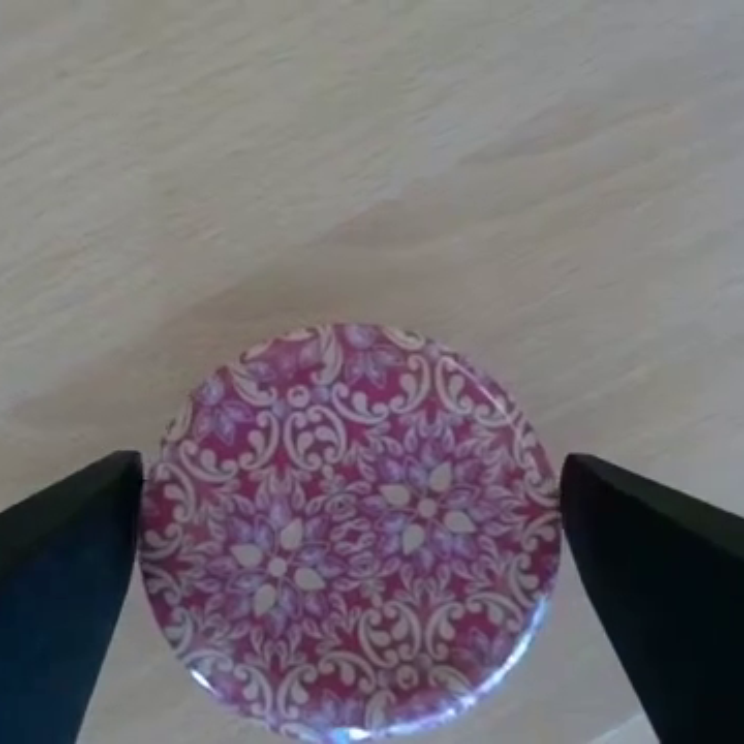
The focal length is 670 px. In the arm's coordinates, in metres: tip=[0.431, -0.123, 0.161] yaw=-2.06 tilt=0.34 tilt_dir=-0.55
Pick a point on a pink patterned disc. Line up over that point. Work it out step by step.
Pink patterned disc: pixel (346, 525)
Where the gripper would land: (362, 483)
Error right in the picture ≈ -0.004 m
Error up in the picture ≈ -0.002 m
Picture right, in the arm's axes = (cos(yaw), sin(yaw)) = (cos(-2.06), sin(-2.06)) = (-0.470, -0.883)
Picture up, in the arm's axes = (-sin(yaw), cos(yaw)) = (0.883, -0.470)
Move = error right × picture right + error up × picture up = -0.004 × (-0.470, -0.883) + (-0.002) × (0.883, -0.470) = (0.000, 0.004) m
Goal = tip + move = (0.431, -0.123) + (0.000, 0.004) = (0.431, -0.119) m
Length of the move = √(0.000² + 0.004²) = 0.004 m
Already lined up (within 0.02 m)? 0.004 < 0.02, so yes
